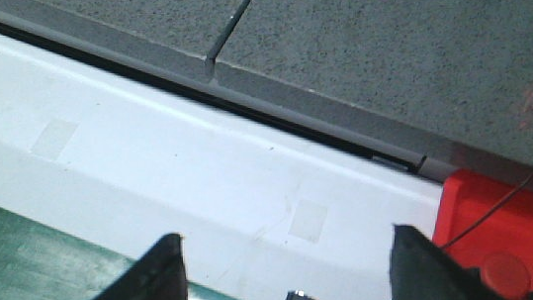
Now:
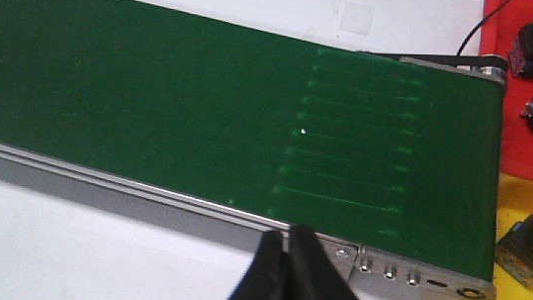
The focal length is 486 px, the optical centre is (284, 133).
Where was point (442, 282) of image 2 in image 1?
out of view
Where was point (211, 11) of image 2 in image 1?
[161, 201]
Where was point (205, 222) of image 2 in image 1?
out of view
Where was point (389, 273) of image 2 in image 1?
out of view
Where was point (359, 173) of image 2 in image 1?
out of view
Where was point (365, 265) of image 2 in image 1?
out of view
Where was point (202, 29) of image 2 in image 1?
hidden
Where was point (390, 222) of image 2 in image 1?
out of view
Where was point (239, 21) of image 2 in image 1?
[189, 216]
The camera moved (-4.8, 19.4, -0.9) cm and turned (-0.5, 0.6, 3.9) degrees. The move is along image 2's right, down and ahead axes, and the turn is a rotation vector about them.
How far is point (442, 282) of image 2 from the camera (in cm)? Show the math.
In image 1: out of view, so can't triangulate
Estimated depth ≈ 28.8 cm
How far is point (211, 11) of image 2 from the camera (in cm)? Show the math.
In image 1: (161, 201)
Lens distortion: small
With the camera's turn undone = (161, 201) rotated by (0.5, -0.6, -3.9) degrees = (161, 205)
Disparity in y = 205 − 11 = 194 px
Pixels from centre = 205 − 133 = 72 px
Depth = (focal length × move down − pixels from centre × move ahead) / disparity = (486 × 19.4 − 72 × (-0.9)) / 194 = (9428.4 − (-64.8)) / 194 = 9493.2 / 194 = 48.9 cm
